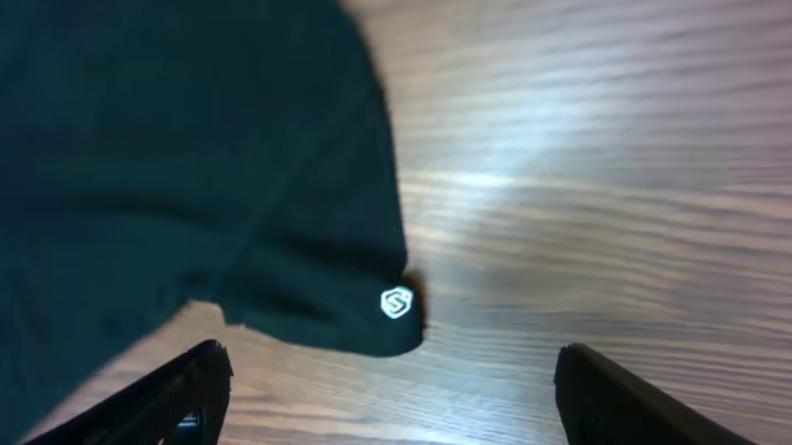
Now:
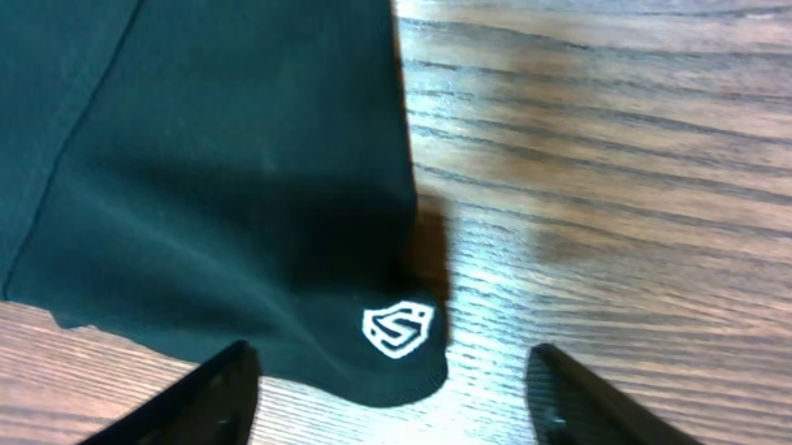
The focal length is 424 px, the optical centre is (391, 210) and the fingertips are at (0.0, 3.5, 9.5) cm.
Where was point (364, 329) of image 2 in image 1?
[381, 303]
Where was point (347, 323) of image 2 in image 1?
[371, 297]
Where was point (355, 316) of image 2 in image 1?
[375, 293]
